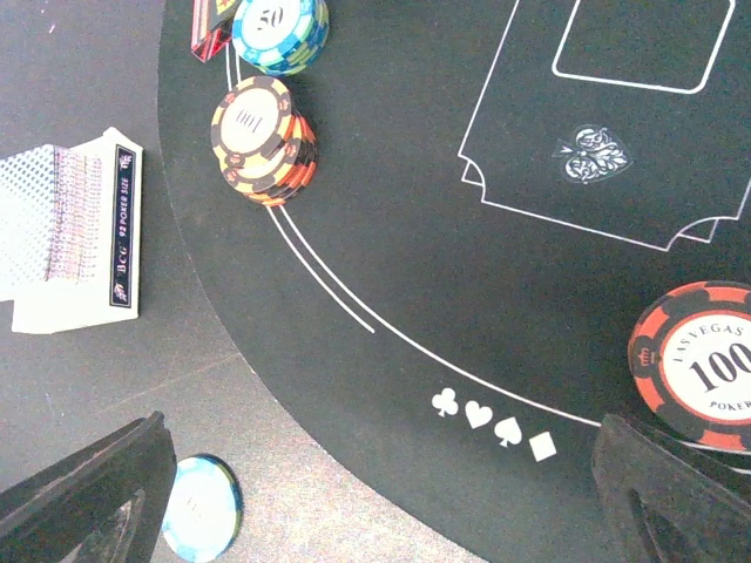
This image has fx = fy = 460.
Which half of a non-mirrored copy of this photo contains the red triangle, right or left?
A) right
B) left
B
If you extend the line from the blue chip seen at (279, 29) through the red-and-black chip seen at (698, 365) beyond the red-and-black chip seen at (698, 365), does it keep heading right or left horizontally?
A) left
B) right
B
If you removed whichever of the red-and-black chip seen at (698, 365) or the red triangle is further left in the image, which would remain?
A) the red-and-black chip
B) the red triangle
A
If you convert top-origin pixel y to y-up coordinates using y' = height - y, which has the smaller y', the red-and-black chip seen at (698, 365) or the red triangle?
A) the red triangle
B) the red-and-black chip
B
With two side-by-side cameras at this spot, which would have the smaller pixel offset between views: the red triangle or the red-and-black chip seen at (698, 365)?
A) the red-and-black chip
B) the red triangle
B
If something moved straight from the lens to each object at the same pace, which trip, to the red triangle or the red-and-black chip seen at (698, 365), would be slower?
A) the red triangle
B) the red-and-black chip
A
